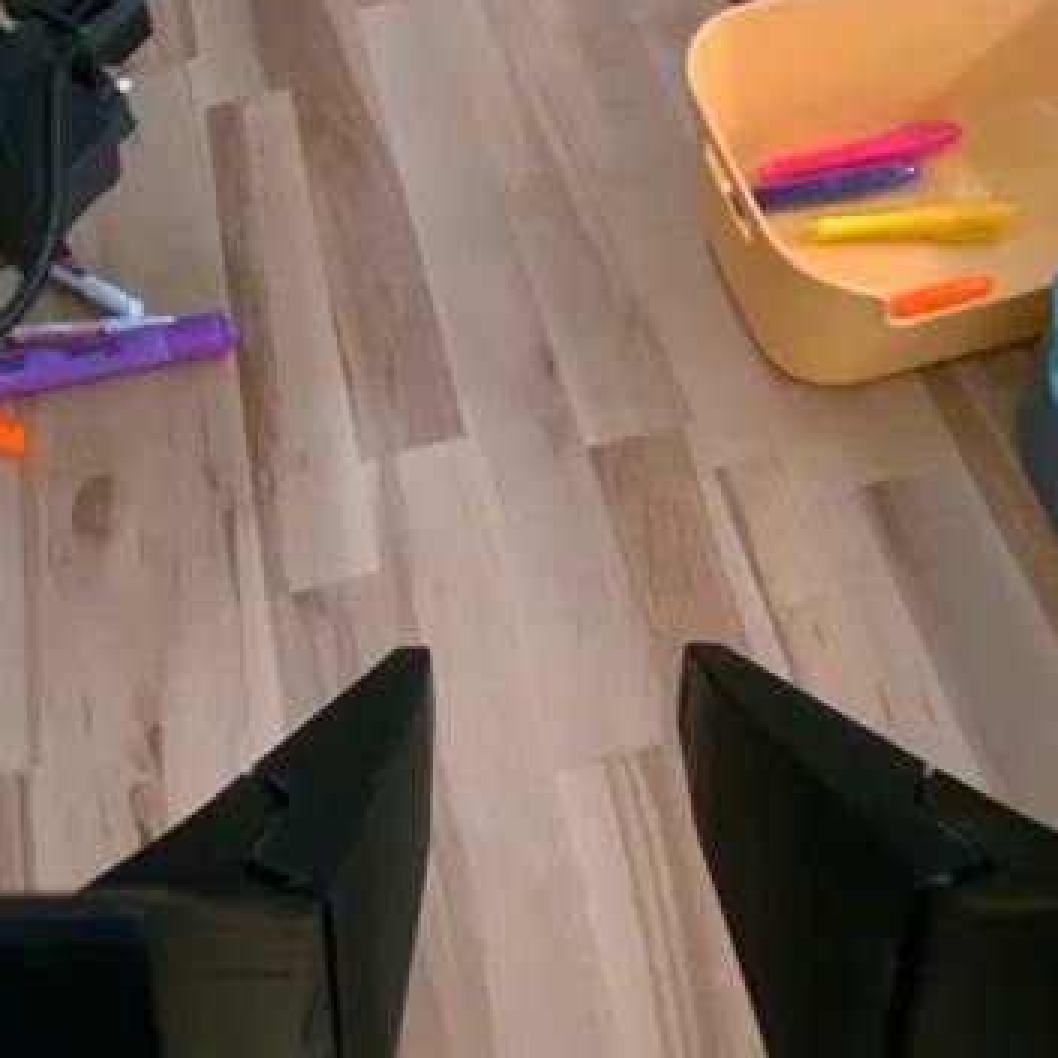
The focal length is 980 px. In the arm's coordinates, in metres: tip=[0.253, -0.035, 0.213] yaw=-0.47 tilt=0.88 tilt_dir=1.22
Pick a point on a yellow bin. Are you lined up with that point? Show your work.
Yellow bin: pixel (819, 278)
Where the gripper would land, going straight down: (607, 927)
Gap right in the picture ≈ 0.083 m
Gap up in the picture ≈ 0.183 m
Picture right, in the arm's axes = (cos(yaw), sin(yaw)) = (cos(-0.47), sin(-0.47)) = (0.892, -0.453)
Picture up, in the arm's axes = (-sin(yaw), cos(yaw)) = (0.453, 0.892)
Move = gap right × picture right + gap up × picture up = 0.083 × (0.892, -0.453) + 0.183 × (0.453, 0.892) = (0.157, 0.126) m
New position = tip + move = (0.253, -0.035) + (0.157, 0.126) = (0.410, 0.091) m
Distance to move = √(0.157² + 0.126²) = 0.201 m
Lined up (within 0.02 m)? 0.201 ≥ 0.02, so no
